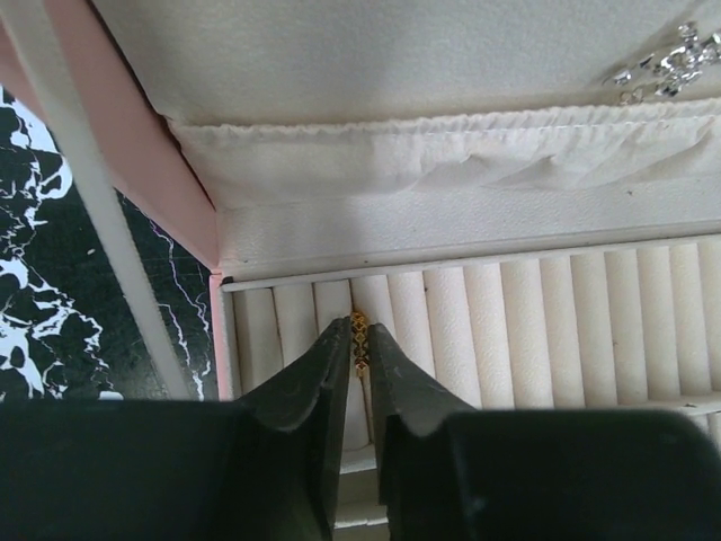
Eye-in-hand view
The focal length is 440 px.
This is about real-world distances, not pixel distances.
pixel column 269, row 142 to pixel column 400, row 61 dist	3.2 cm.
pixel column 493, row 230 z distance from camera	14.5 cm.
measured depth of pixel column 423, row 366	15.5 cm.
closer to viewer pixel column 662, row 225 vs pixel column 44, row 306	Pixel column 662, row 225.
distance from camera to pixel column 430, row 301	15.6 cm.
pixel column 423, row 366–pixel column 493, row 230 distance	5.3 cm.
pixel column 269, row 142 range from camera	9.3 cm.
